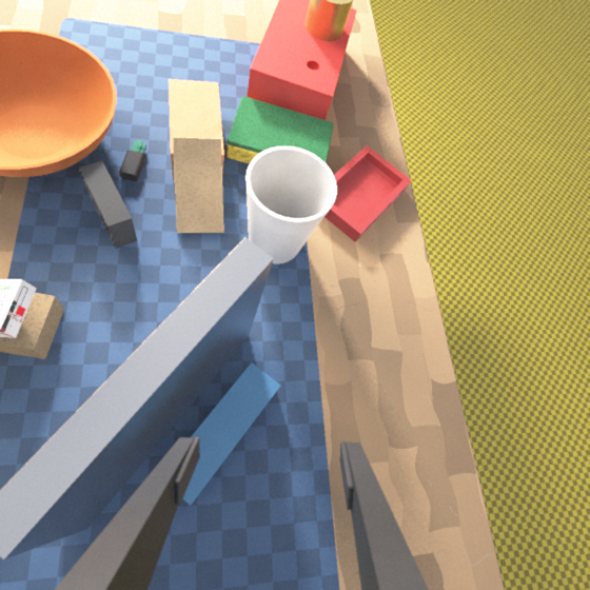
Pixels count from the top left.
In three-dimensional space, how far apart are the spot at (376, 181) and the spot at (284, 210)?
0.13 m.
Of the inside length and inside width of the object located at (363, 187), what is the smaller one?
0.05 m.
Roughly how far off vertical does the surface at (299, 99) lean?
0 degrees.
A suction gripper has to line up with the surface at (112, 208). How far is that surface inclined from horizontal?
0 degrees.
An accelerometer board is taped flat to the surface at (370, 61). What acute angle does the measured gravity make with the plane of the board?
90 degrees.
